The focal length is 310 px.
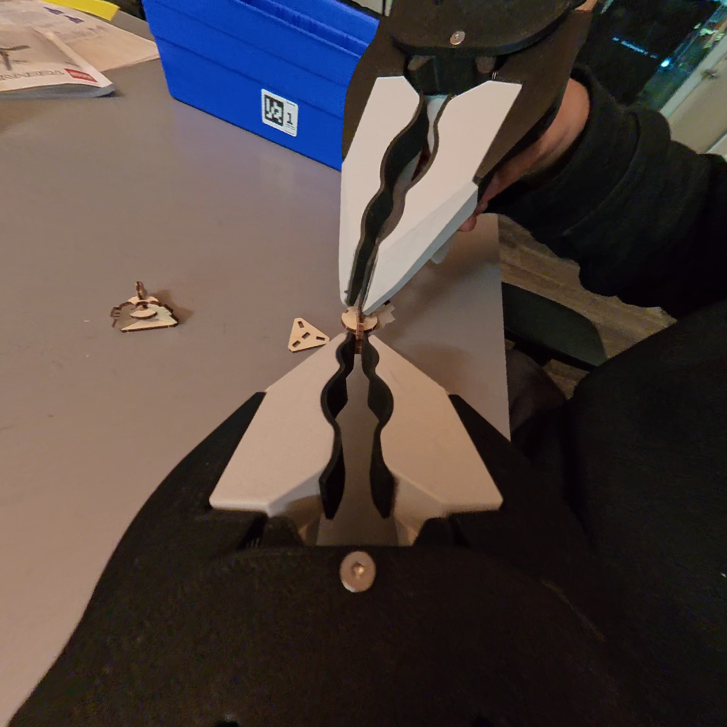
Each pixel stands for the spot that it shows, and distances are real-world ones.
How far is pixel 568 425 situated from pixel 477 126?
20.8 centimetres

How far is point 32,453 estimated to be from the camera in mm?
137

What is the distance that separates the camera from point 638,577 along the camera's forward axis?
15.0 cm

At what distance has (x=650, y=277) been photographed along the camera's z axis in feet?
0.784

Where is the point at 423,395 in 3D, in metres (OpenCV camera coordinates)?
(0.019, 0.010, 0.094)

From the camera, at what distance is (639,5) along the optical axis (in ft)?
4.806

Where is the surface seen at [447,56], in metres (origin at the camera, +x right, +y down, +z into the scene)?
(0.035, -0.128, 0.127)

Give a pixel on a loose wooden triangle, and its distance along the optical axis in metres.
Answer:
(304, 335), 0.211 metres

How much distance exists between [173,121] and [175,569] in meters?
0.431

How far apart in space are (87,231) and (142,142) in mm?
139

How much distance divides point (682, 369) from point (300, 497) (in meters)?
0.239

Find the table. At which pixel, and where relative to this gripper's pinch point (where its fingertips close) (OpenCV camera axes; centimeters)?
[197, 220], offset (-13.6, -10.2, 9.6)

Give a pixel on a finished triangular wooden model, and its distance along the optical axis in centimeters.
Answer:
[142,312], 17.7 centimeters

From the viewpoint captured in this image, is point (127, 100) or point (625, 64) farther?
point (625, 64)

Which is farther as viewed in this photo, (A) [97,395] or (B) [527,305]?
(B) [527,305]

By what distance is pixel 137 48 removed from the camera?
0.394m

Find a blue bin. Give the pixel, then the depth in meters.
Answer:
[251, 59], 0.293 meters

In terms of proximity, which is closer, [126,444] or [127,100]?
[126,444]

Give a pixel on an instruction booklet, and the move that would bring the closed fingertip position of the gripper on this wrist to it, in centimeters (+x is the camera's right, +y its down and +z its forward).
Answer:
(51, 67), offset (-30.5, -27.5, 14.5)

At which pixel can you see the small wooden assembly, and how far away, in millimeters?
(359, 322), 140 millimeters

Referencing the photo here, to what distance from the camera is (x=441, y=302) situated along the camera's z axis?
0.895ft

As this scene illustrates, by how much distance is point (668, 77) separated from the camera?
8.698 feet

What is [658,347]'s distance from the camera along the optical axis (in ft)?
0.670
